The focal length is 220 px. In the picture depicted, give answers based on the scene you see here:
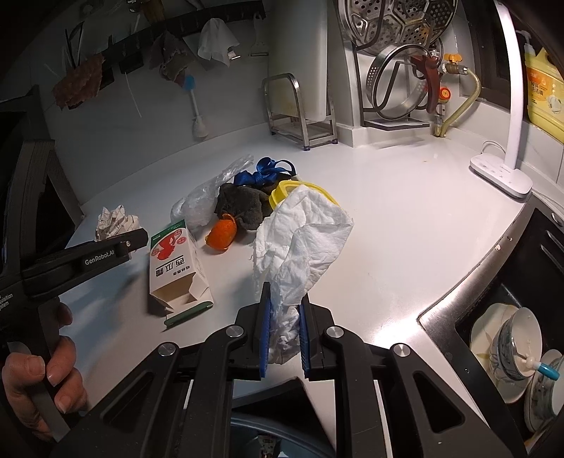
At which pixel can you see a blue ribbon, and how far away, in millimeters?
(264, 171), 252 millimeters

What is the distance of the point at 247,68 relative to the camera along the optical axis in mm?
447

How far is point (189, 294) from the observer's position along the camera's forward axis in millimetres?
176

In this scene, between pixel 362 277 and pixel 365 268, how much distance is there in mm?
11

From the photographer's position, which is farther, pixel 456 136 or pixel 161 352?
pixel 456 136

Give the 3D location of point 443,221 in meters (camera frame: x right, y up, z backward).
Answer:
(0.187, 0.022, -0.201)

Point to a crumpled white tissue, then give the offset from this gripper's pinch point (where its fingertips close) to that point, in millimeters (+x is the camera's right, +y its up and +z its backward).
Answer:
(303, 240), offset (10, 37, 14)

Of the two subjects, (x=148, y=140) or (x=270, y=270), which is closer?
(x=270, y=270)

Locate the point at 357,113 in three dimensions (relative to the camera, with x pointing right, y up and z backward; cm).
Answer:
(15.2, 25.9, -36.7)

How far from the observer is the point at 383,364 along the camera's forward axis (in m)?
0.063

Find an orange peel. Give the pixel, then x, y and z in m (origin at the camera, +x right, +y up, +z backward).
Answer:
(222, 234), at (-0.063, 0.006, -0.219)

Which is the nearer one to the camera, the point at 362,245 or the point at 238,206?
the point at 362,245

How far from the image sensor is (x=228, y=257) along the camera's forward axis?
0.725 feet

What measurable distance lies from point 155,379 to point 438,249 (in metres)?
0.234

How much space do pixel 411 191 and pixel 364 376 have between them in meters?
0.273

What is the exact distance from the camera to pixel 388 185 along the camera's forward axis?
27.3 cm

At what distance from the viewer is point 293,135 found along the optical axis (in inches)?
17.72

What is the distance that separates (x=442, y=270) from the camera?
0.515 ft

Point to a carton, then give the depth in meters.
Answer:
[175, 268], 0.182 meters

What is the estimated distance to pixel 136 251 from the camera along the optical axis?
262 mm

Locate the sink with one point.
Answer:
[470,311]

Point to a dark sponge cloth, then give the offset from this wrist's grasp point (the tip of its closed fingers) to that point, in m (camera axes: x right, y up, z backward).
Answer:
(243, 204), offset (-0.043, 0.075, -0.098)

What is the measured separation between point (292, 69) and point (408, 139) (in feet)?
1.014
